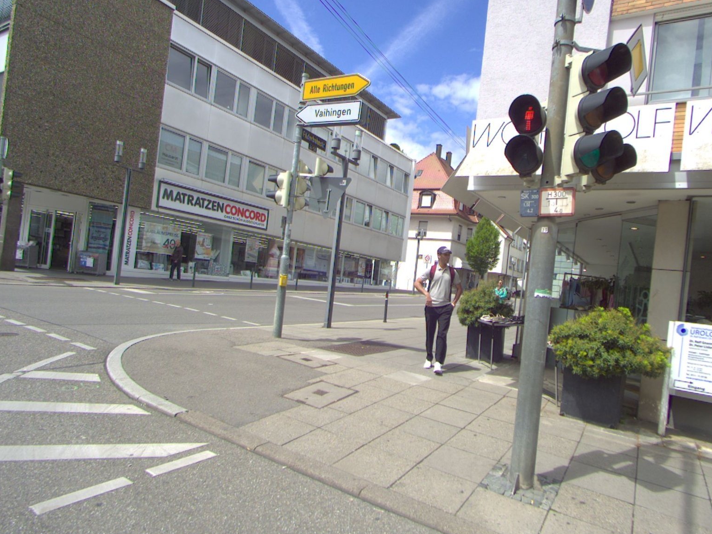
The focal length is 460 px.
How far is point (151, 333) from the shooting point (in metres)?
7.92

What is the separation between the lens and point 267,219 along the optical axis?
2465 cm

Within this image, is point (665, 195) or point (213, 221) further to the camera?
point (213, 221)

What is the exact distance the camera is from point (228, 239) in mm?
23693

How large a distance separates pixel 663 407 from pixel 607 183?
325 cm

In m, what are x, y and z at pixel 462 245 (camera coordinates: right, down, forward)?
(11.12, -2.16, 47.09)

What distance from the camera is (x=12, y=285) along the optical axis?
13.2 meters

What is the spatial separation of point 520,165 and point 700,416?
150 inches

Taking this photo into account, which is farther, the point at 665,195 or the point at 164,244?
the point at 164,244

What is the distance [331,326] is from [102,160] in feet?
39.7

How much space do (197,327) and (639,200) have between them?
7763 mm

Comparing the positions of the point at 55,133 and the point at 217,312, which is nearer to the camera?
the point at 217,312

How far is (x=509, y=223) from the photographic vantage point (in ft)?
28.8

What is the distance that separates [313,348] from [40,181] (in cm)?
1354

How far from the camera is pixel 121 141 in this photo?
1801 centimetres

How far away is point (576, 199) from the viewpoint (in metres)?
3.21

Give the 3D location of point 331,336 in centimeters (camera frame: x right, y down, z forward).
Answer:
(-49, 137, 935)

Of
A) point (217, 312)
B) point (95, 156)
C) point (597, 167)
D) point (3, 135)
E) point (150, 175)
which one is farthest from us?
point (150, 175)

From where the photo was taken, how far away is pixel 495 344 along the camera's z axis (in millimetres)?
7340

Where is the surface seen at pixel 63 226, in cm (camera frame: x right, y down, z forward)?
(-1640, -215, 2694)

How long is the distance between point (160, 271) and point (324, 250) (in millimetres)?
12586

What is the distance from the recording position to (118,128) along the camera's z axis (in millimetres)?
17917

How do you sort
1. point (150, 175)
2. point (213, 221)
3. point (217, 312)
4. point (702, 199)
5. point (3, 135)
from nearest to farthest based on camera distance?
1. point (702, 199)
2. point (217, 312)
3. point (3, 135)
4. point (150, 175)
5. point (213, 221)
